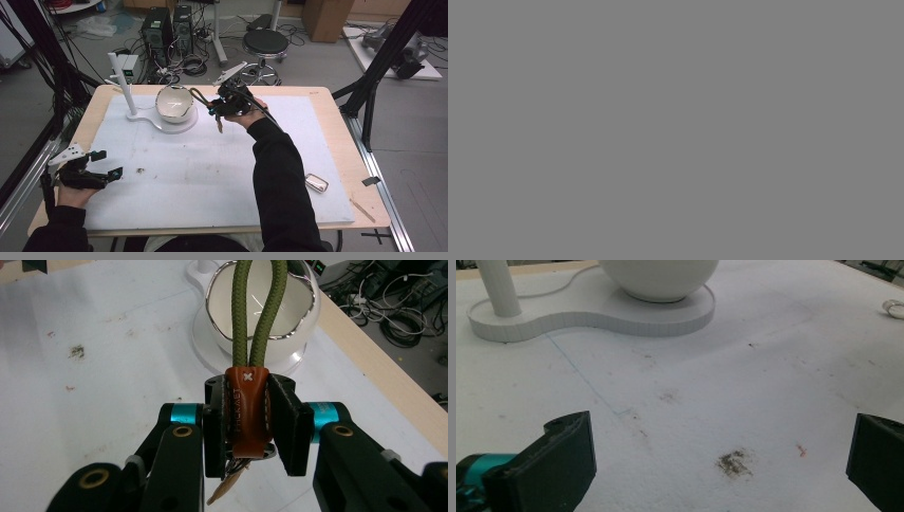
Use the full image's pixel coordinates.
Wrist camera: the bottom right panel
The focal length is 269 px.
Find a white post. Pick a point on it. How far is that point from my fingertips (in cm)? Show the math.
Where the fingertips would meet: pixel (717, 426), depth ≈ 11.4 cm
White post: pixel (497, 289), depth ≈ 21.8 cm
Forward = object depth - fingertip depth = 21.8 - 11.4 = 10.4 cm
Right of the fingertips ≈ -17.1 cm
Down from the fingertips ≈ -10.5 cm
Distance = √(forward² + right² + down²) = √(10.4² + (-17.1)² + (-10.5)²) = 22.6 cm
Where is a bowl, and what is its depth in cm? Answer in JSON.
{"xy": [659, 279], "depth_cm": 25.5}
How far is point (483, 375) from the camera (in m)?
0.199
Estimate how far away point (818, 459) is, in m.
0.195
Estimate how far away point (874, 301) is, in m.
0.469
